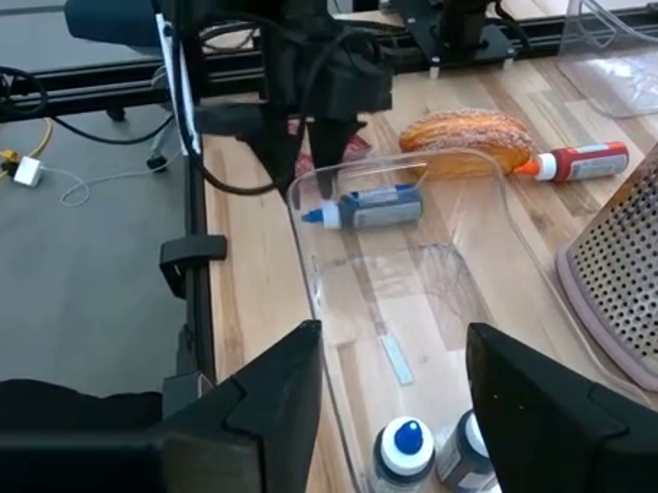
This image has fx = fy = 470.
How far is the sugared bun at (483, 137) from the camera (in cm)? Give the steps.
Real size ≈ 12.9 cm
Edges: (413, 123), (533, 148)
Size in the image = √((533 - 413)² + (148 - 123)²) = 123 px
Distance from the camera = focal length · real size / size in the image = 470 · 12.9 / 123 = 49.3 cm
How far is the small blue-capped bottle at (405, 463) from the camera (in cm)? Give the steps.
Real size ≈ 3.2 cm
Edges: (373, 459), (432, 468)
Size in the image = √((432 - 373)² + (468 - 459)²) = 60 px
Distance from the camera = focal length · real size / size in the image = 470 · 3.2 / 60 = 25.1 cm
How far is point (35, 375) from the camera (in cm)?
128.6
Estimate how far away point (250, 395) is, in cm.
6.9
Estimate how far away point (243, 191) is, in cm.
47.7
